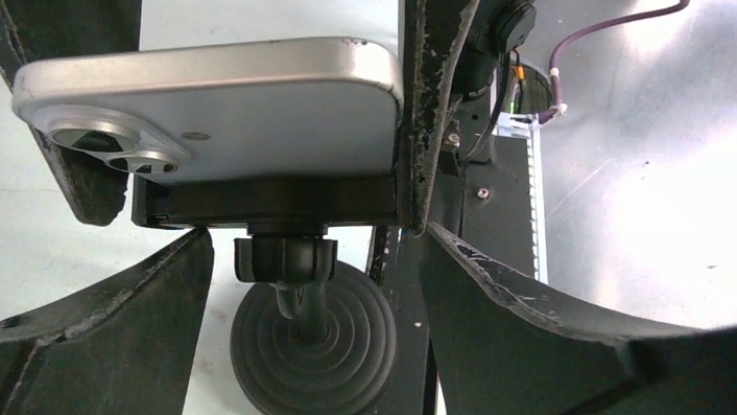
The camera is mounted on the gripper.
> Keeping the clamp stand at (339, 375) fixed, does the gripper need to slide rightward to come in line with it? Answer yes or no.
Yes
> With respect to the clamp stand at (339, 375), does the phone appear down or up in the frame?
Up
> depth check: moving the clamp stand at (339, 375) to the phone, does it go closer to the camera or farther from it?
Closer
